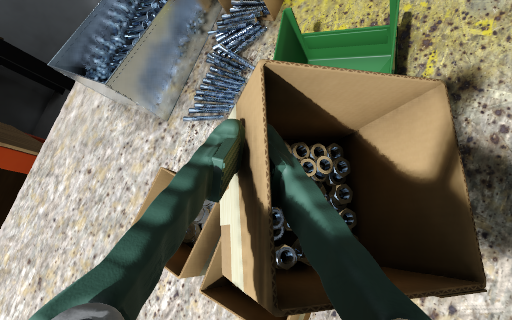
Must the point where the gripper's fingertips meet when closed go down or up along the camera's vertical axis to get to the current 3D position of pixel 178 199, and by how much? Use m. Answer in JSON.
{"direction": "down", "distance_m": 0.023}

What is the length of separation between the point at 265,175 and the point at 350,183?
5.95 inches

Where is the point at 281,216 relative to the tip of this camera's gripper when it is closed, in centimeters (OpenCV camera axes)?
(2.7, 5.3, 5.5)

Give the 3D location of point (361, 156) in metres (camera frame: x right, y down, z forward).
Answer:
(0.086, -0.003, 0.244)

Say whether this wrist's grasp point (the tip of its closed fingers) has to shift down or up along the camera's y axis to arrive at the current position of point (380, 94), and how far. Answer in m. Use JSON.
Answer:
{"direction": "up", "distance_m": 0.031}

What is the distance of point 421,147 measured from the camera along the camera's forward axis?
7.32 inches

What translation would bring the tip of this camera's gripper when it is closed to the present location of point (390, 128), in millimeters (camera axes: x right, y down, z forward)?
(103, -14, 36)

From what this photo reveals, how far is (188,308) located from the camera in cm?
49.2

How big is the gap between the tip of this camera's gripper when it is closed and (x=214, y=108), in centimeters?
41.2

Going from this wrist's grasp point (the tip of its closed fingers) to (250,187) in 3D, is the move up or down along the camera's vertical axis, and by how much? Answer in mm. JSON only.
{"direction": "down", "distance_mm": 23}

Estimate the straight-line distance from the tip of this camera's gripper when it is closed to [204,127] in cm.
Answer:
41.8

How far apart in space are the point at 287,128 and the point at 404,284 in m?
0.133

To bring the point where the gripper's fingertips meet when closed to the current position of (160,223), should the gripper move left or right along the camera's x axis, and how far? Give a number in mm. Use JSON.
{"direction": "left", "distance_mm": 25}

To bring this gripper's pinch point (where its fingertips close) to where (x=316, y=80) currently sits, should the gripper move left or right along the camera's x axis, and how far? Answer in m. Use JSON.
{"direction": "right", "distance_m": 0.039}

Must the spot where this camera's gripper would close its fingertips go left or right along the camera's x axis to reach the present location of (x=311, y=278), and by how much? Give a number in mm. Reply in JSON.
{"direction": "right", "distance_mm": 41}

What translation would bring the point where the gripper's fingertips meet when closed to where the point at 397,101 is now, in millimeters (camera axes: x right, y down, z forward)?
(99, -29, 18)

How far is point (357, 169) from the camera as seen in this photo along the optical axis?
24.9 centimetres

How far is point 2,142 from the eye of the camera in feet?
3.119

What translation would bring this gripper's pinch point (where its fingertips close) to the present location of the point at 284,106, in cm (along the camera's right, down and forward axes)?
(2.5, -2.6, 1.8)

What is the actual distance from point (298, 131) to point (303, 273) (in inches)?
4.33
